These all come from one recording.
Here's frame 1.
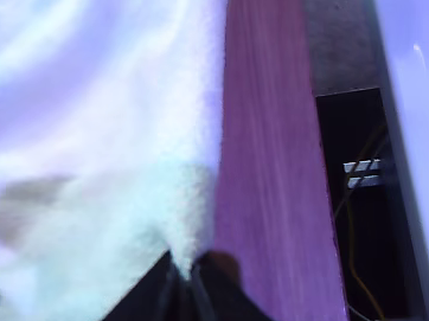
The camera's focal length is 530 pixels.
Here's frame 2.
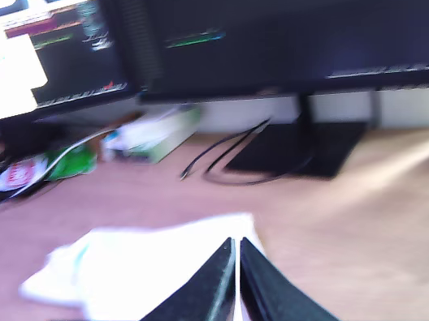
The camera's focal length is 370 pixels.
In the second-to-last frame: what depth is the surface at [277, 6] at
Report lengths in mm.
265 mm
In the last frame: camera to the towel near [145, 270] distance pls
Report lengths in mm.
408 mm
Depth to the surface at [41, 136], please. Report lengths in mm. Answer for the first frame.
245 mm
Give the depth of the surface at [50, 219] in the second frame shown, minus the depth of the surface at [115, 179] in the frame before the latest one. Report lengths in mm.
357 mm
